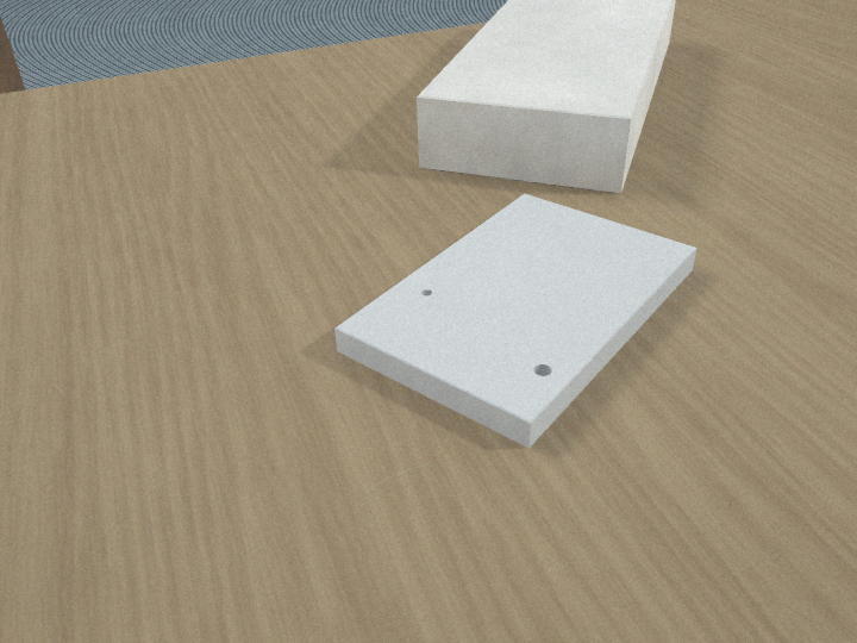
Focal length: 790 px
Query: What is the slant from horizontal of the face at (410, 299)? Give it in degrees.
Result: 0
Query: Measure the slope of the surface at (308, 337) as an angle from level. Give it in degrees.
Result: 0
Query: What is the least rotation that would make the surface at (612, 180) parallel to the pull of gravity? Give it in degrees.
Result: 0
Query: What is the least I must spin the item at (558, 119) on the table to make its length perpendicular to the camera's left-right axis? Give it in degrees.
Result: 20
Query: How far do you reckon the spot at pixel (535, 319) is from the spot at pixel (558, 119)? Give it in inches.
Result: 5.4
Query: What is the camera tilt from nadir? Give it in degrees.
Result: 53
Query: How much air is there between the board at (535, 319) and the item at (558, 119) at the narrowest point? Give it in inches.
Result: 1.3
